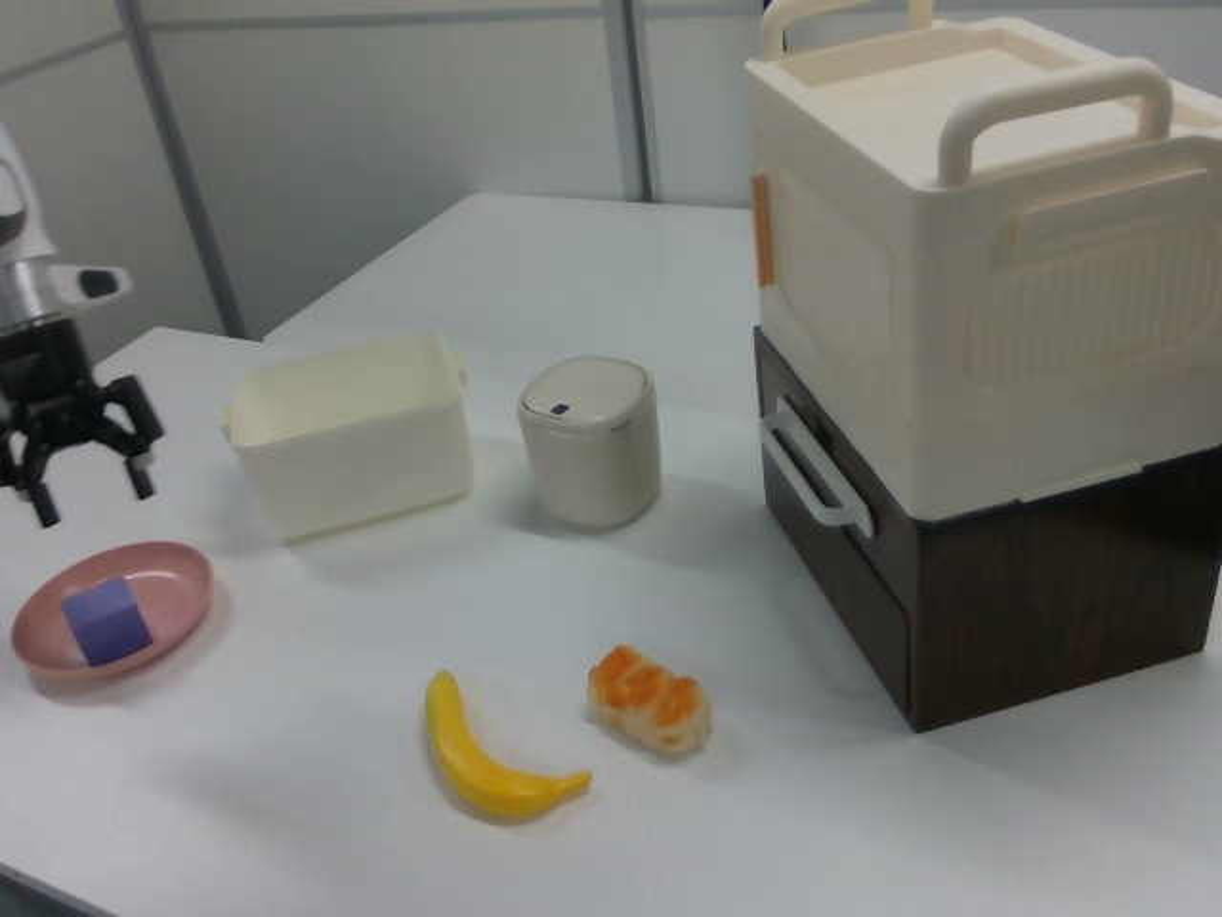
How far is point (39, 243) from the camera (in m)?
0.959
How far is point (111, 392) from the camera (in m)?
0.977
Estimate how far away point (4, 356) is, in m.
0.951
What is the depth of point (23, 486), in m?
1.001
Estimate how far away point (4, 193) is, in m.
0.893
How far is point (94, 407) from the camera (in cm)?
98.4
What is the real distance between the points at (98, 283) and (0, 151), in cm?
12.5
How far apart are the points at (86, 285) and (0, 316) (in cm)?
7.4
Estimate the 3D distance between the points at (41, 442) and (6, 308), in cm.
12.1
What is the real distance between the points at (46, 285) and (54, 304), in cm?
1.6
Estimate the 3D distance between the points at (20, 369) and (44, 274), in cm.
8.1
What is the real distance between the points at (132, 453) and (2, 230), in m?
0.206
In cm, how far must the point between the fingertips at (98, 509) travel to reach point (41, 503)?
4.7
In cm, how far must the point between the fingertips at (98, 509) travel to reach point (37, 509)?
5.0
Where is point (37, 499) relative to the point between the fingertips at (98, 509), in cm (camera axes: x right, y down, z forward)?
-4.8, -0.9, -1.0
